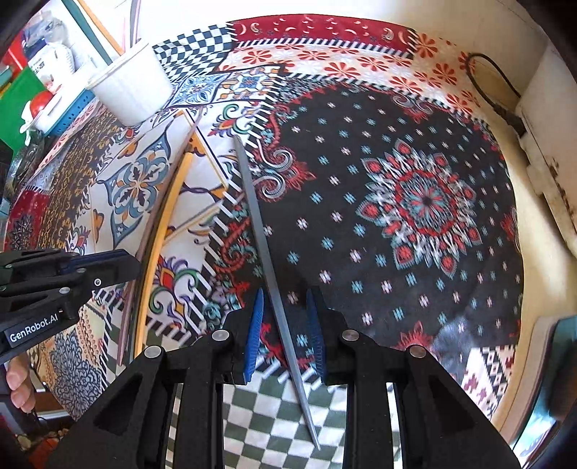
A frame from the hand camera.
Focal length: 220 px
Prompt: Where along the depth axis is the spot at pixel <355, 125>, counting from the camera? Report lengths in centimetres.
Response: 16.1 cm

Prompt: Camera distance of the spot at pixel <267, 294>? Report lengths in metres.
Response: 0.131 m

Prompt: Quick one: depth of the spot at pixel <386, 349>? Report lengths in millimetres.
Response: 71 mm

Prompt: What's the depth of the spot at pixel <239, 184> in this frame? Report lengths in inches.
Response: 6.1 in

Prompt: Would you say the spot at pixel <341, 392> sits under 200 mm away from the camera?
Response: Yep

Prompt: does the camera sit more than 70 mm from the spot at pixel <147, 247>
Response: Yep

